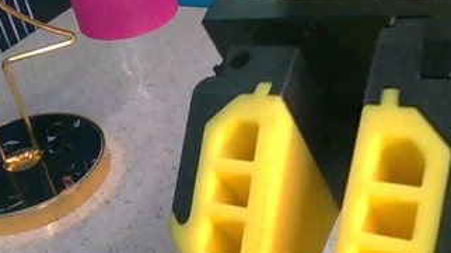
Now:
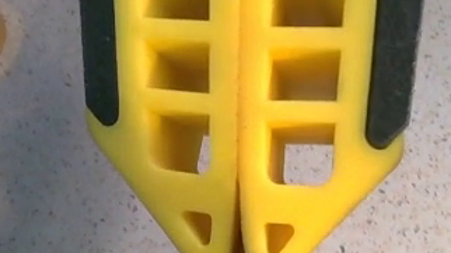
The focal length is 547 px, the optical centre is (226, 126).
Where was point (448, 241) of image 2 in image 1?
out of view
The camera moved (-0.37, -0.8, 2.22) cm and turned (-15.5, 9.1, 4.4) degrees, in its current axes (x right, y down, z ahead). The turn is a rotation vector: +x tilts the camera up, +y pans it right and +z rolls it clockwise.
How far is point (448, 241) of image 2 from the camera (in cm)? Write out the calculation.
Same point in image 1: out of view, so can't triangulate
Depth ≈ 31.8 cm
